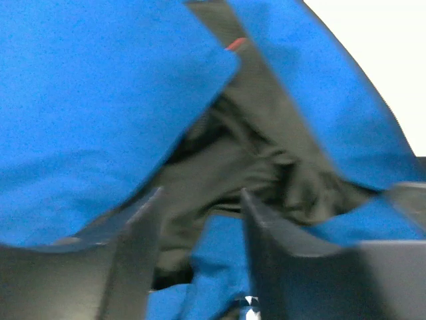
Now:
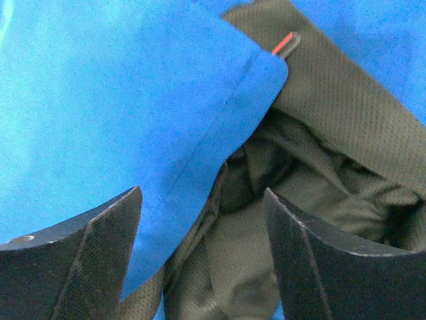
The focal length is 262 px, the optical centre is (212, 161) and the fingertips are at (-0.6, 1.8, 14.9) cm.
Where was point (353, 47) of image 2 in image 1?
[267, 53]
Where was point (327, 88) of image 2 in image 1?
[252, 80]
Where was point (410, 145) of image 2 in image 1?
[293, 125]
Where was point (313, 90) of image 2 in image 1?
[244, 80]
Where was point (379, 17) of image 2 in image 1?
[284, 35]
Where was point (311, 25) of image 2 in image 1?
[246, 34]
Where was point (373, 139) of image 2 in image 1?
[274, 118]
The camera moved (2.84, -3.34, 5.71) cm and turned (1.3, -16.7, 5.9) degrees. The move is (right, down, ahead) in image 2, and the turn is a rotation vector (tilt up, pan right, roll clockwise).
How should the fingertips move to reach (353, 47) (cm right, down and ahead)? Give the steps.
Match in image 1: (267, 53)
Lens distortion: too large to triangulate
Estimated depth: about 15.1 cm
Right of the camera: about 8.3 cm
Down from the camera: about -6.7 cm
Offset = (right, down, depth) - fingertips = (8.3, -6.7, 15.1) - (-0.6, 1.8, 14.9) = (8.9, -8.5, 0.2) cm
Is that point where the fingertips would close? no
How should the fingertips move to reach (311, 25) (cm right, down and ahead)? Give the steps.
Match in image 1: (246, 34)
Lens distortion: small
Without the rotation = (246, 34) rotated by (-1.3, 16.7, -5.9) degrees = (314, 25)
Disparity in x = 314 - 311 = 3 px, too small to triangulate
Estimated depth: about 15.6 cm
Right of the camera = (x - centre x) * depth / focal length = (311 - 212) * 15.6 / 262 = 5.9 cm
Down from the camera = (y - centre y) * depth / focal length = (25 - 161) * 15.6 / 262 = -8.1 cm
Offset = (right, down, depth) - fingertips = (5.9, -8.1, 15.6) - (-0.6, 1.8, 14.9) = (6.5, -9.9, 0.7) cm
Is that point where the fingertips would close? no
